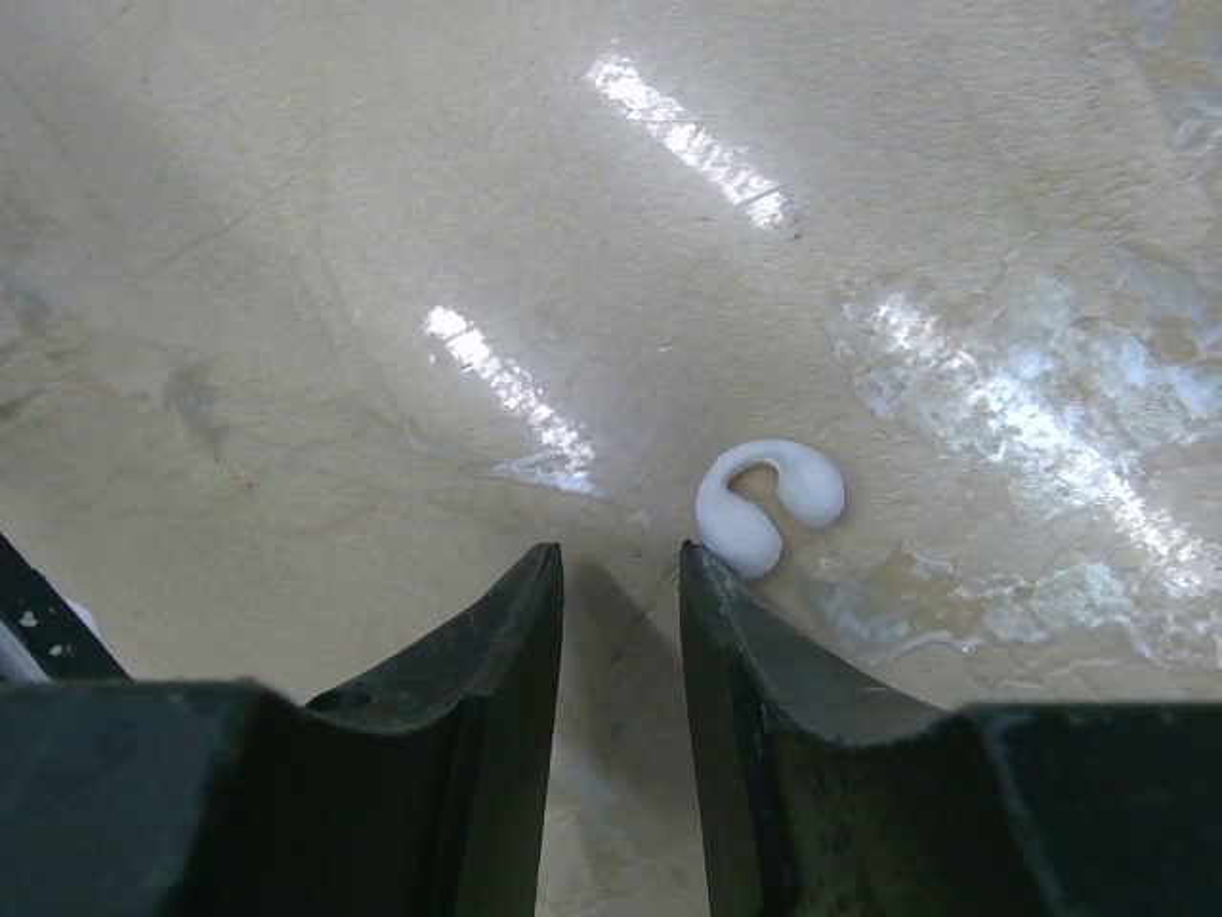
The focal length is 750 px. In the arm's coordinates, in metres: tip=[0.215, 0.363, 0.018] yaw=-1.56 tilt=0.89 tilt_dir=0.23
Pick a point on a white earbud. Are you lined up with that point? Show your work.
White earbud: pixel (739, 533)
Where the gripper would land, going straight down: (627, 556)
Offset right in the image ≈ 0.023 m
Offset up in the image ≈ 0.005 m
Image right, in the arm's axes = (cos(yaw), sin(yaw)) = (cos(-1.56), sin(-1.56)) = (0.011, -1.000)
Image up, in the arm's axes = (-sin(yaw), cos(yaw)) = (1.000, 0.011)
Move = offset right × image right + offset up × image up = 0.023 × (0.011, -1.000) + 0.005 × (1.000, 0.011) = (0.005, -0.023) m
New position = tip + move = (0.215, 0.363) + (0.005, -0.023) = (0.220, 0.340) m
Length of the move = √(0.005² + (-0.023)²) = 0.024 m
Lined up (within 0.02 m)? 0.024 ≥ 0.02, so no
